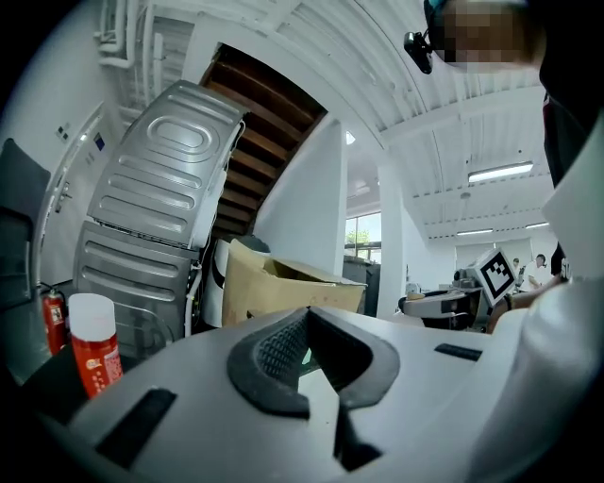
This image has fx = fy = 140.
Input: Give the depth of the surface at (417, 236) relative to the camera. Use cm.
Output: 444.7
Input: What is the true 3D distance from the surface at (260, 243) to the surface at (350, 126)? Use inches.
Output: 63.7
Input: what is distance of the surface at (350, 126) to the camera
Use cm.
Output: 129.9
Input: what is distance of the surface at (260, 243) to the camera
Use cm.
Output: 138.6
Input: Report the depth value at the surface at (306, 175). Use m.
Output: 1.545
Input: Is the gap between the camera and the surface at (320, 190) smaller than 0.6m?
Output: No.
